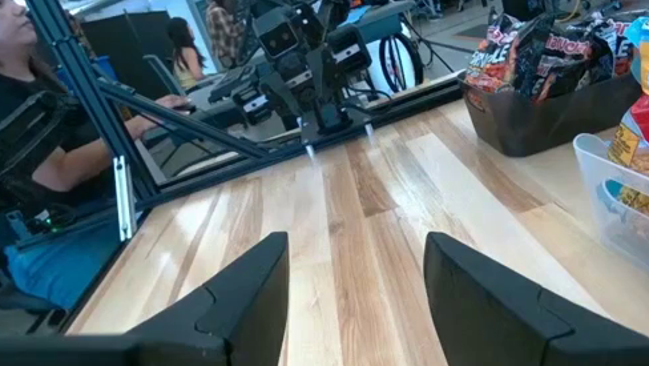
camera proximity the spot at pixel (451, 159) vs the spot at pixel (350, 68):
The spot at pixel (451, 159)
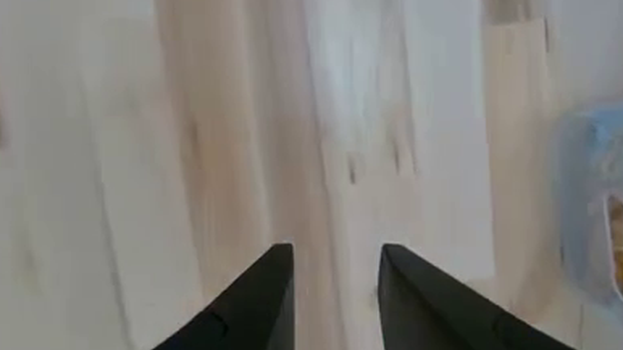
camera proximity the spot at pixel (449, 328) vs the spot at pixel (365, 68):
The spot at pixel (449, 328)
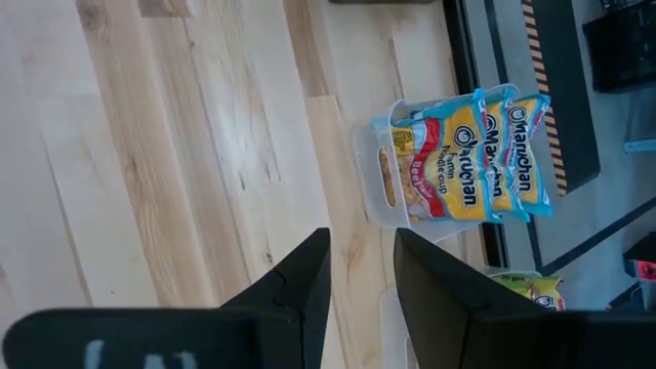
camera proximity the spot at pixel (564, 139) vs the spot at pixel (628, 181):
The spot at pixel (564, 139)
